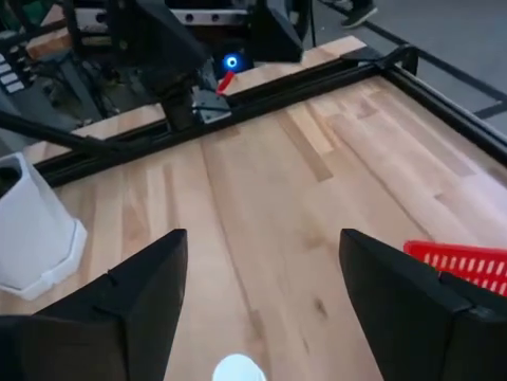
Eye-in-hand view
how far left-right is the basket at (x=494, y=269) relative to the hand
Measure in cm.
Right 20.9 centimeters.
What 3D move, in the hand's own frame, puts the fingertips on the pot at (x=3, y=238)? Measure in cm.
Left 27.0 centimeters, down 12.8 centimeters and forward 23.5 centimeters.
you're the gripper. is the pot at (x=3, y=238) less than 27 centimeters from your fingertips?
No.
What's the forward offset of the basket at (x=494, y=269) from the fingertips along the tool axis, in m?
0.155 meters.
